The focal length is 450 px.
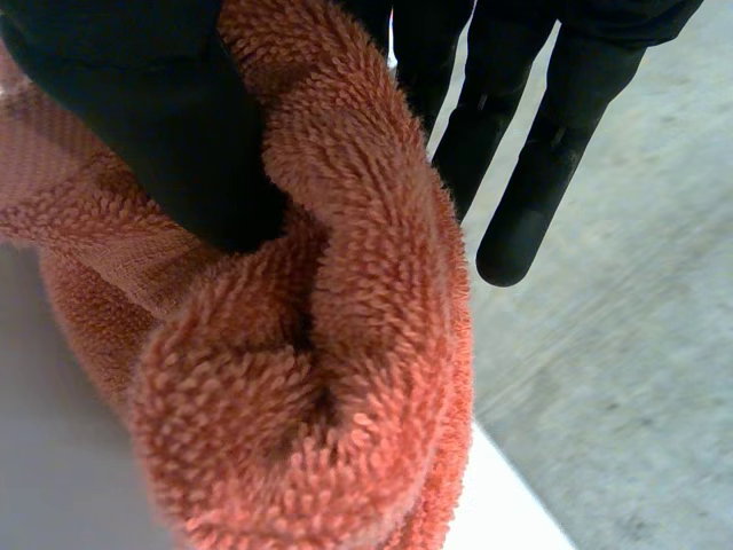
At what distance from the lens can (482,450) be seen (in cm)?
54.1
